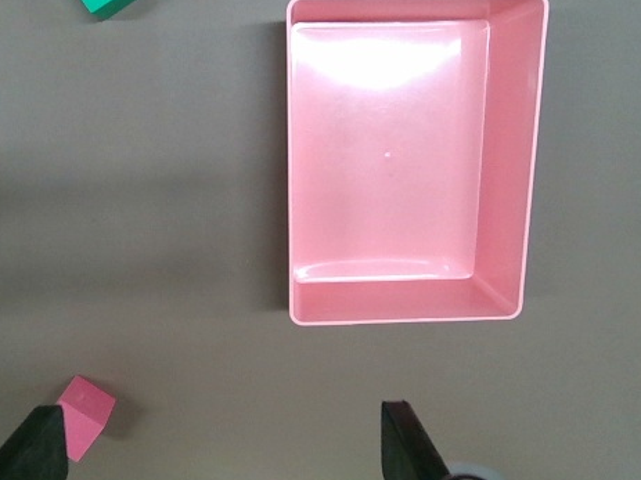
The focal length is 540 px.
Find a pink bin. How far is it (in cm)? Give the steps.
Location: (414, 89)
Endpoints: (288, 159), (533, 157)
Size in the image = √((533 - 288)² + (159 - 157)²) = 245 px
Real size ≈ 25.3 cm
Depth = focal length × real size / size in the image = 540 × 25.3 / 245 = 55.8 cm
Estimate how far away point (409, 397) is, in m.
0.688
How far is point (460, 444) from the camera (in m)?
0.704
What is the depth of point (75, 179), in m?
0.617
